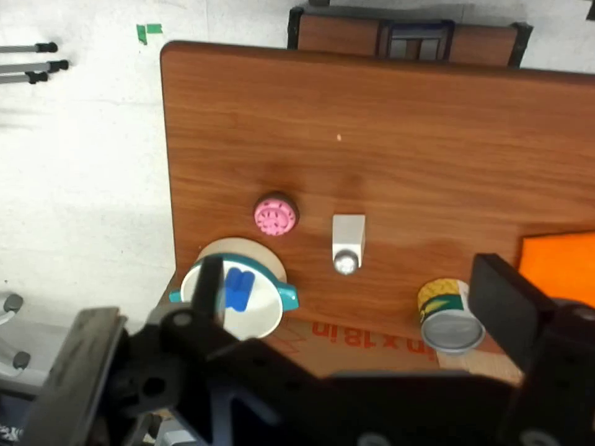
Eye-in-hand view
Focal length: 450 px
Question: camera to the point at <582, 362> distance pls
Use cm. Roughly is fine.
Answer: Approx. 10 cm.

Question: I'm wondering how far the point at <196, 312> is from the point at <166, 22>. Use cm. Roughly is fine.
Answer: Approx. 119 cm.

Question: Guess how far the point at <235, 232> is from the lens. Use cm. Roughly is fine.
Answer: Approx. 55 cm.

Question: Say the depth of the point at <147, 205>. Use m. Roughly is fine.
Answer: Approx. 1.45 m.

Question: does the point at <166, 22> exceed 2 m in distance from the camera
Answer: Nope.

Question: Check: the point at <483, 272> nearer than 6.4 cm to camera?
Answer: Nope.

